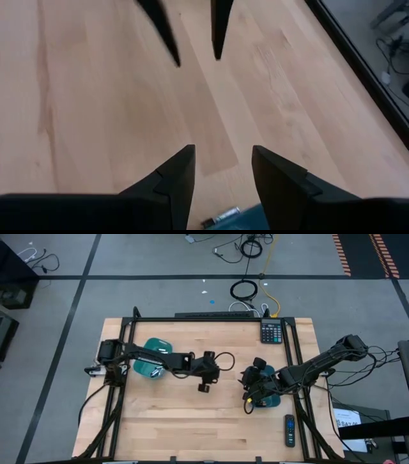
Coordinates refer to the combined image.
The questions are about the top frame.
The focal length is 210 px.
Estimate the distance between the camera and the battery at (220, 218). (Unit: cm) 21.8
